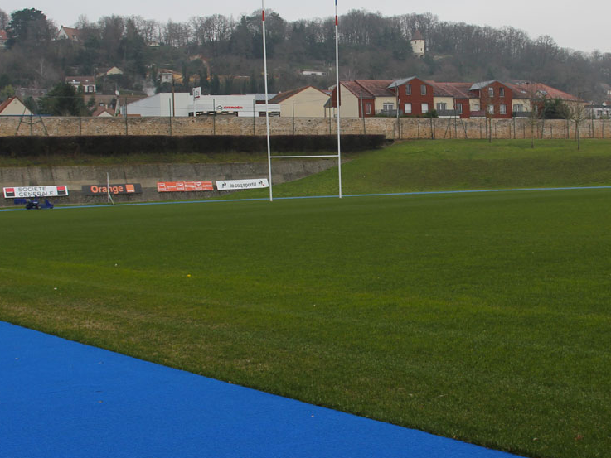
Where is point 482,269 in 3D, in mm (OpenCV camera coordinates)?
(2626, 604, 12744)

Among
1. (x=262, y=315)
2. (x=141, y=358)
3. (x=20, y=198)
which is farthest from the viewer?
(x=20, y=198)

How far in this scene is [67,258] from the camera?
675 inches

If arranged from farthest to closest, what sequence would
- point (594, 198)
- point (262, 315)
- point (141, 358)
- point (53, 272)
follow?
point (594, 198), point (53, 272), point (262, 315), point (141, 358)

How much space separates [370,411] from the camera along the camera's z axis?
594 cm

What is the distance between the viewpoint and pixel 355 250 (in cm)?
1618

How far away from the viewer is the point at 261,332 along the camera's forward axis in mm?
8975

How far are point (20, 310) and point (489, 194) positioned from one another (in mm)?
31374

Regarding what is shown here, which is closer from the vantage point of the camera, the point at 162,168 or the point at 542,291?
the point at 542,291

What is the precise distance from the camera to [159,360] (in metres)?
8.02

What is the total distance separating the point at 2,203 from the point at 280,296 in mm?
42466

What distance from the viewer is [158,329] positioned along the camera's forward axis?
9520mm

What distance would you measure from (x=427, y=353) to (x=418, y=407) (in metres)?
1.63

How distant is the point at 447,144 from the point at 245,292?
175 feet

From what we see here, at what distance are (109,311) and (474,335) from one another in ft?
15.8

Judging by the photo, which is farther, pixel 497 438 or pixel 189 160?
pixel 189 160

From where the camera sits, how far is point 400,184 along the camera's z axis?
53.0 m

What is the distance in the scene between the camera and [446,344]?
7847 millimetres

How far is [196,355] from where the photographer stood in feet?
26.7

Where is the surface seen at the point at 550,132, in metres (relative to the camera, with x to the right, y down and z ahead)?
(21.66, -8.56, 75.27)

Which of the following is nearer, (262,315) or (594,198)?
(262,315)

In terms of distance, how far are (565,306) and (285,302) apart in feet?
11.1

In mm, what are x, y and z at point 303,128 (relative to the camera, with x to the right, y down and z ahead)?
(-167, -7825, 67541)
